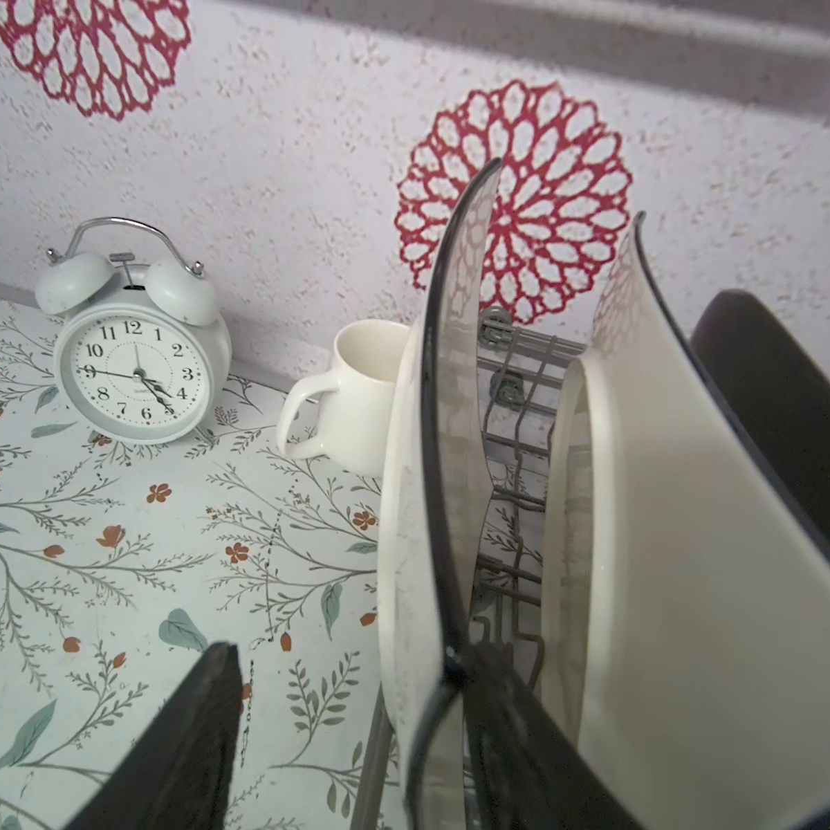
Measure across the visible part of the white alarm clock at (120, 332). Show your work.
Physical size ≈ 10.7 cm
Edges: (55, 348), (218, 309)
Apparent size = √((218 - 55)² + (348 - 309)²) = 168 px
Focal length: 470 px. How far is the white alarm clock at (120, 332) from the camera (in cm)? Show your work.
Distance from the camera = focal length × physical size / apparent size = 470 × 10.7 / 168 = 29.9 cm
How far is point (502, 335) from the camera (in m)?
0.397
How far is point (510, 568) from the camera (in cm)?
31.2
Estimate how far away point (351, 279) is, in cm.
41.8
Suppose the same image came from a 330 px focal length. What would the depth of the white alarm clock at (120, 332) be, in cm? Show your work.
Distance from the camera = focal length × physical size / apparent size = 330 × 10.7 / 168 = 21.0 cm
